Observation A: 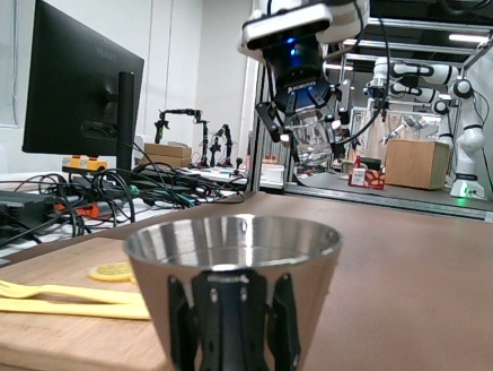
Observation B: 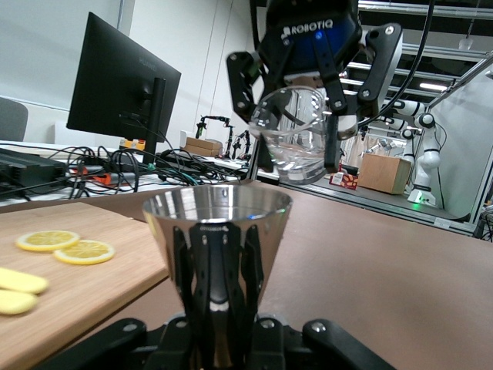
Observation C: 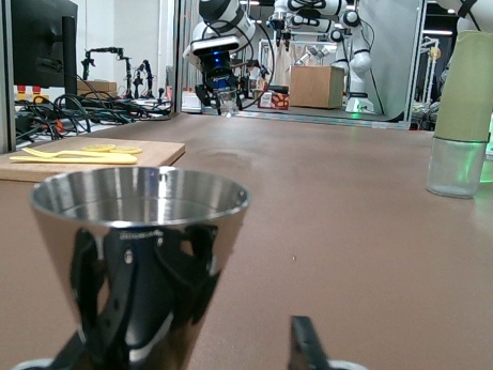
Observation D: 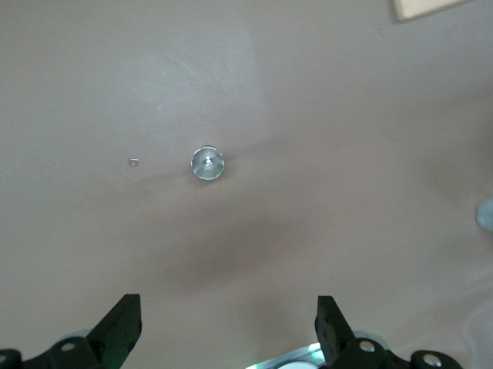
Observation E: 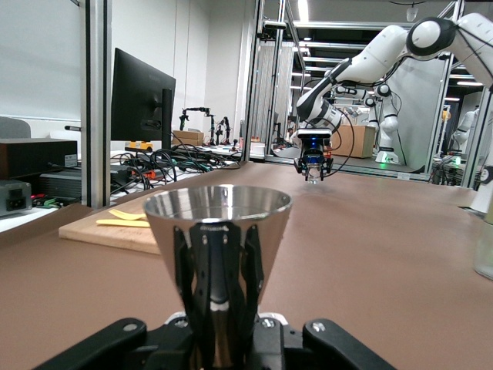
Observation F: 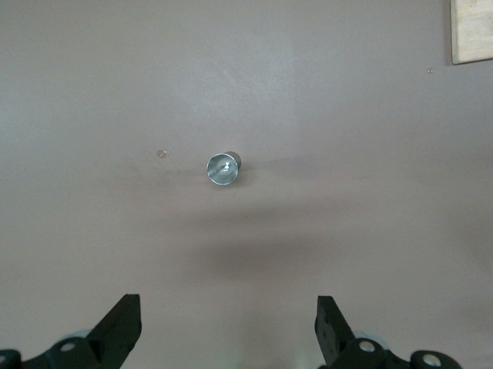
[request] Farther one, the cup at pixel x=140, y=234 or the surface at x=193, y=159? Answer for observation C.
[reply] The surface at x=193, y=159.
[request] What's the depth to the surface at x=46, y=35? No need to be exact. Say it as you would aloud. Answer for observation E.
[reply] Two hundred fifty centimetres.
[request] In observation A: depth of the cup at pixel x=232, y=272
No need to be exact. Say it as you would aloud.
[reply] Eight centimetres.
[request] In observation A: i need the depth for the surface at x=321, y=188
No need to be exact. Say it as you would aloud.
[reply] Two hundred seventeen centimetres.
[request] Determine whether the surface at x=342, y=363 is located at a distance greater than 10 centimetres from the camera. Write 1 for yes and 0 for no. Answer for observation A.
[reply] 1
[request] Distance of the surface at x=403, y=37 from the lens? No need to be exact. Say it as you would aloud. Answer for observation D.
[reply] Fifty-six centimetres.
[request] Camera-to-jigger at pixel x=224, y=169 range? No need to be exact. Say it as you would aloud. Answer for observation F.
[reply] Forty-six centimetres.
